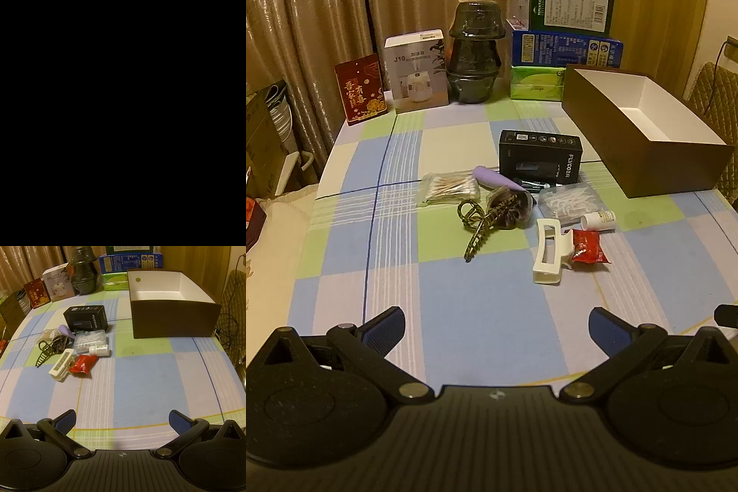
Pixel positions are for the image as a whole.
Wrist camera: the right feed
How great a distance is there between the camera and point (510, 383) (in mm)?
267

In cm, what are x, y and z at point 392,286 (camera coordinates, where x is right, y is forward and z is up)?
(-12.5, 33.6, -5.1)

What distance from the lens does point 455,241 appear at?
378 mm

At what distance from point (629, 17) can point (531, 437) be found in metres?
1.044

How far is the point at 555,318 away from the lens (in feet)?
1.021

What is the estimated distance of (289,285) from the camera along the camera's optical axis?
617 mm

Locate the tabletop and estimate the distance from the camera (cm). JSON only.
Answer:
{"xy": [464, 302], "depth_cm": 32.4}

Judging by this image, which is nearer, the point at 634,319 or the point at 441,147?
the point at 634,319

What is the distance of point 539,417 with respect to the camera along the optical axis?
0.171 feet

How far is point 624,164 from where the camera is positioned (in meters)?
0.424

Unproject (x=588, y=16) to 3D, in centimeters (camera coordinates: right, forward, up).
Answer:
(21.6, 46.0, 52.3)

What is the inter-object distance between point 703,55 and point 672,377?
1270 millimetres

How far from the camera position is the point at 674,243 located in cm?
37.4

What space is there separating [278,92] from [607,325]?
1555 millimetres

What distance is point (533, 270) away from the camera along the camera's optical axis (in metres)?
0.321

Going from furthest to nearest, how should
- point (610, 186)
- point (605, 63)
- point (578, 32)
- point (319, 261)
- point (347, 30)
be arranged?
point (347, 30) > point (605, 63) > point (578, 32) > point (610, 186) > point (319, 261)

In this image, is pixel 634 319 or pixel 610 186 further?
pixel 610 186

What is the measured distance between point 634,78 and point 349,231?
0.732 m
